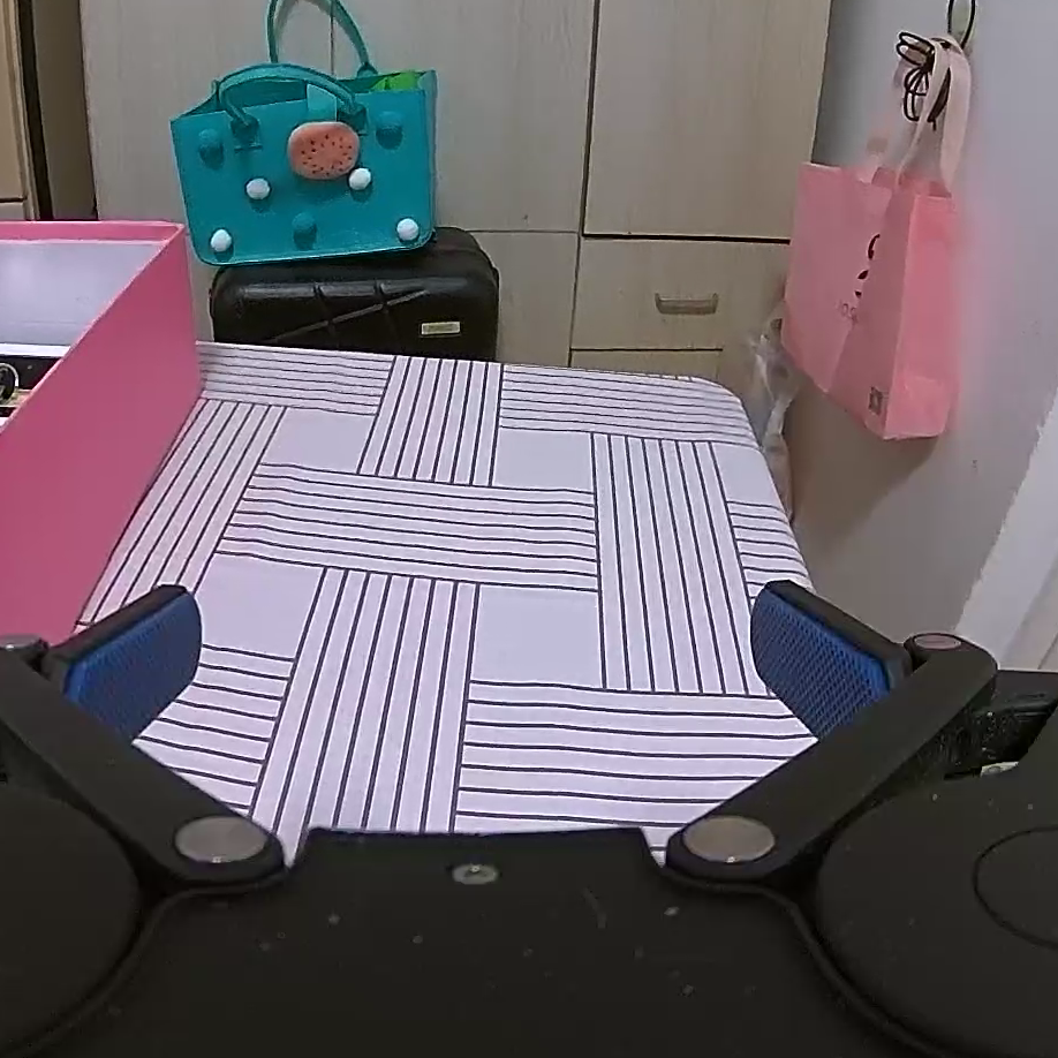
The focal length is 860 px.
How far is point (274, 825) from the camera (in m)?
0.278
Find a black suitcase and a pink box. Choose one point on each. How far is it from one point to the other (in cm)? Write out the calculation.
Black suitcase: pixel (429, 300), depth ≈ 105.2 cm
Pink box: pixel (20, 538), depth ≈ 30.2 cm
Offset across the image ≈ 21.8 cm
Depth offset = 105.2 − 30.2 = 75.0 cm
Distance = √(offset across the image² + depth offset²) = √(21.8² + 75.0²) = 78.1 cm
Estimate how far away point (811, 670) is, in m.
0.109
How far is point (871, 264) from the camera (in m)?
0.920
